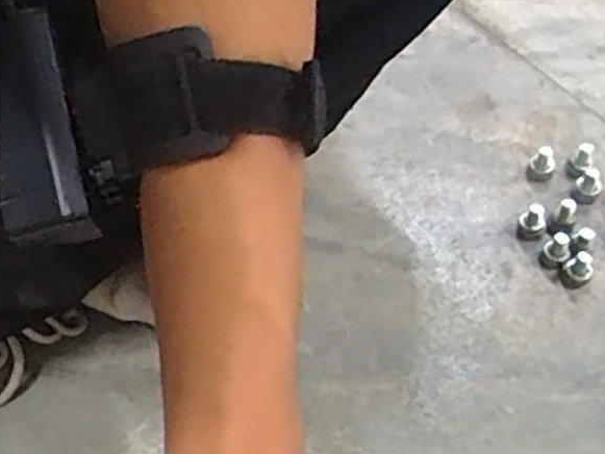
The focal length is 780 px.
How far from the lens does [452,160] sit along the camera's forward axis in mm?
461

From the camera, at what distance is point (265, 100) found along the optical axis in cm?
22.9

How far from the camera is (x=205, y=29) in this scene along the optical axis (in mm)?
226

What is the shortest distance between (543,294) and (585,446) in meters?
0.084

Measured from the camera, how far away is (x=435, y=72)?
50.9 centimetres

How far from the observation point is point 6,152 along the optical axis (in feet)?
0.815

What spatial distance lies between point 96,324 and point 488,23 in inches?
13.67

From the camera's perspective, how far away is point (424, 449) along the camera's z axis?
336 mm

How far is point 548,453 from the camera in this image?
0.335 meters

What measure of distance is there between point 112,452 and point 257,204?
169mm

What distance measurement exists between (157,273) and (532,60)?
0.372 metres

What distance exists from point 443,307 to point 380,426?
0.075 metres

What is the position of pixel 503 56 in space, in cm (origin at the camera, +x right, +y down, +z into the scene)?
(13.2, -11.0, 52.6)

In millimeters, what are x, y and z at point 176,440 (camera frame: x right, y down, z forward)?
(-34, 58, 206)

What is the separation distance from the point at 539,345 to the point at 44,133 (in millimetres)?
247

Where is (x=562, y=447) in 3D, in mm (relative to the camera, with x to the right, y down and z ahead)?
(115, 98, 336)

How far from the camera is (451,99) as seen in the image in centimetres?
49.2

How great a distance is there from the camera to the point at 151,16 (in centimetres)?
23.3
